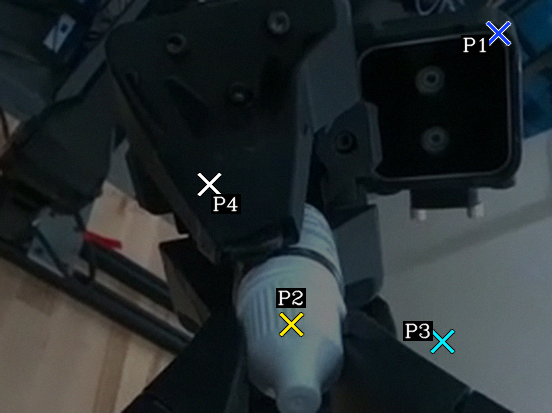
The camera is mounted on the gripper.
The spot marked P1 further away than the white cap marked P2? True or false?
true
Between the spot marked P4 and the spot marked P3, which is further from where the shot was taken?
the spot marked P3
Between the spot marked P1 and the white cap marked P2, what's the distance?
11.6 centimetres
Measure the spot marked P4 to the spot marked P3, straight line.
32.8 centimetres
